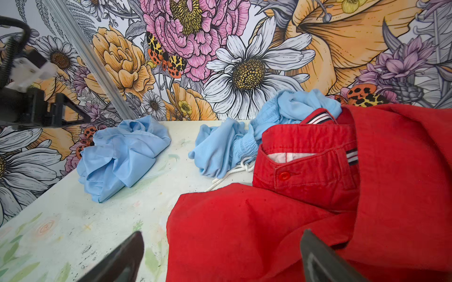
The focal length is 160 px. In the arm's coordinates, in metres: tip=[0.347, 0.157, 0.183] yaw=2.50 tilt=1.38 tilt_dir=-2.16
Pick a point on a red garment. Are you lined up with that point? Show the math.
Red garment: pixel (236, 228)
Spot straight below the gripper: below the picture
Offset right in the picture ~ -0.007 m
Offset up in the picture ~ 0.057 m
Picture right, in the arm's axes = (cos(yaw), sin(yaw)) = (cos(2.50), sin(2.50)) = (-0.801, 0.598)
Picture up, in the arm's axes = (-sin(yaw), cos(yaw)) = (-0.598, -0.801)
Move = offset right * picture right + offset up * picture up = -0.007 * (-0.801, 0.598) + 0.057 * (-0.598, -0.801) = (-0.028, -0.050) m
Goal = tip + move = (0.347, 0.157) + (-0.028, -0.050) = (0.319, 0.107) m
Distance to move = sqrt((-0.028)**2 + (-0.050)**2) = 0.057 m
Lined up (within 0.02 m)? 0.057 >= 0.02, so no
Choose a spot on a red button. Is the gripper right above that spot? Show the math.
Red button: pixel (284, 175)
Spot straight below the gripper: below the picture
Offset right in the picture ~ 0.070 m
Offset up in the picture ~ 0.105 m
Picture right, in the arm's axes = (cos(yaw), sin(yaw)) = (cos(2.50), sin(2.50)) = (-0.801, 0.598)
Picture up, in the arm's axes = (-sin(yaw), cos(yaw)) = (-0.598, -0.801)
Move = offset right * picture right + offset up * picture up = 0.070 * (-0.801, 0.598) + 0.105 * (-0.598, -0.801) = (-0.119, -0.042) m
Goal = tip + move = (0.347, 0.157) + (-0.119, -0.042) = (0.228, 0.115) m
Distance to move = sqrt((-0.119)**2 + (-0.042)**2) = 0.126 m
Lined up (within 0.02 m)? 0.126 >= 0.02, so no
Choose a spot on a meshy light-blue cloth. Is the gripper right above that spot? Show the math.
Meshy light-blue cloth: pixel (225, 143)
Spot straight below the gripper: below the picture
Offset right in the picture ~ -0.017 m
Offset up in the picture ~ 0.240 m
Picture right, in the arm's axes = (cos(yaw), sin(yaw)) = (cos(2.50), sin(2.50)) = (-0.801, 0.598)
Picture up, in the arm's axes = (-sin(yaw), cos(yaw)) = (-0.598, -0.801)
Move = offset right * picture right + offset up * picture up = -0.017 * (-0.801, 0.598) + 0.240 * (-0.598, -0.801) = (-0.130, -0.202) m
Goal = tip + move = (0.347, 0.157) + (-0.130, -0.202) = (0.217, -0.045) m
Distance to move = sqrt((-0.130)**2 + (-0.202)**2) = 0.240 m
Lined up (within 0.02 m)? 0.240 >= 0.02, so no
